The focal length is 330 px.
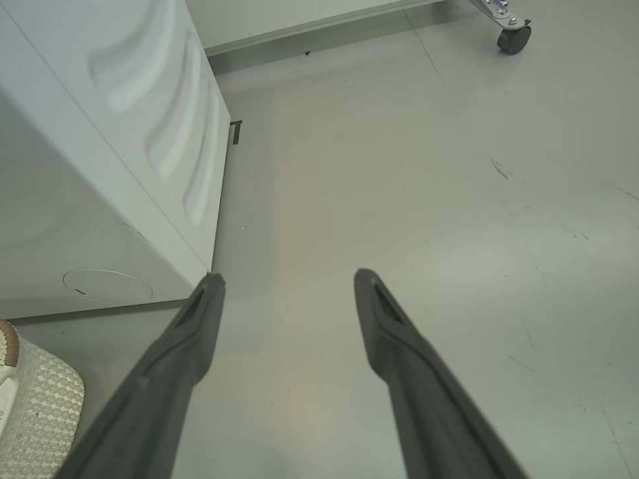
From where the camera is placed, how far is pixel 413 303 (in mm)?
424

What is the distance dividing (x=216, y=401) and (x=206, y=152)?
0.368 m

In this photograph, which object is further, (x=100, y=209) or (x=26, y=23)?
(x=100, y=209)

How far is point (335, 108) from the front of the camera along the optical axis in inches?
26.43

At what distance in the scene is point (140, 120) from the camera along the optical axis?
1.112 feet

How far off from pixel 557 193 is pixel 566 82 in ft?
0.904

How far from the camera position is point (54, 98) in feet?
0.751

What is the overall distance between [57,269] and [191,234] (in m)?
0.159

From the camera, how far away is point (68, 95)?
0.242m

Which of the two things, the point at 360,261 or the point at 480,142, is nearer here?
the point at 360,261

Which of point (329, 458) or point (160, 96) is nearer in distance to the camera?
point (329, 458)

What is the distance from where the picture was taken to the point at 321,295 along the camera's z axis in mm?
446

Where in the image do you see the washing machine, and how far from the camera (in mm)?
(32, 133), 209 mm

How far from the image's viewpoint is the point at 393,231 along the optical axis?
48.8cm

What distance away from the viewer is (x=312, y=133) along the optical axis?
0.638 meters

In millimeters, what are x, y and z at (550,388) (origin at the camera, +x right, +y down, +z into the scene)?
(237, 153, 351)

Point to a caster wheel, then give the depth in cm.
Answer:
[514,37], 66.4 cm

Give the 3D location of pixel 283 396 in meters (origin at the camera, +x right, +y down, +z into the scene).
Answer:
(-0.042, 0.184, 0.380)

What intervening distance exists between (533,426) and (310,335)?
0.802 ft
